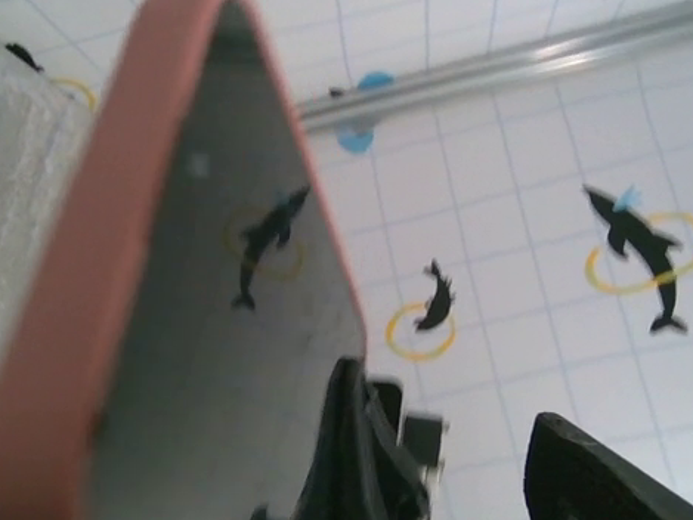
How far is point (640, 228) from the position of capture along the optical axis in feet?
2.224

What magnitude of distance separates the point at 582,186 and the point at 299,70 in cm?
35.8

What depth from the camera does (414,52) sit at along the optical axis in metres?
0.668

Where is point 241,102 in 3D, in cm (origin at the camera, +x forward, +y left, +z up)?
(7.8, 1.4, 2.2)

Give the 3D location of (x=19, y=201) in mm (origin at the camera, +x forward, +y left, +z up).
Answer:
(452, 265, 47)

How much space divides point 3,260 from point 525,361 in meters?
0.537

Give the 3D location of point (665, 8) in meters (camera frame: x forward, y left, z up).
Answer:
(0.682, -0.369, 0.292)

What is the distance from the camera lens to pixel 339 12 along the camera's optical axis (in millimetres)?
569

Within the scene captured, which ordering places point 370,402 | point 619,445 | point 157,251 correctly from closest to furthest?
point 157,251 < point 370,402 < point 619,445

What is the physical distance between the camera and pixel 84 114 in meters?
0.589

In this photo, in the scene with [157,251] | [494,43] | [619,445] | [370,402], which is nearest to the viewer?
[157,251]

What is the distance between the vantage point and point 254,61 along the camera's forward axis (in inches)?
3.19

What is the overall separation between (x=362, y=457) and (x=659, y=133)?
67.7 cm

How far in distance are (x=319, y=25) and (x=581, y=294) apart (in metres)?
0.414

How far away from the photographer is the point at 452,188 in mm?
715

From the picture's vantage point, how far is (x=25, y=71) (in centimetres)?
49.5

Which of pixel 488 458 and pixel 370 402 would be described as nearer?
pixel 370 402

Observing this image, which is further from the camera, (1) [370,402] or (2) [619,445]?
(2) [619,445]

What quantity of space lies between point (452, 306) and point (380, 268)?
0.097m

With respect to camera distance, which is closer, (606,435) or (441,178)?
(606,435)

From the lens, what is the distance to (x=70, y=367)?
48 mm

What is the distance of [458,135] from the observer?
72.5cm

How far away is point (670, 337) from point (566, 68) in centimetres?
33.1
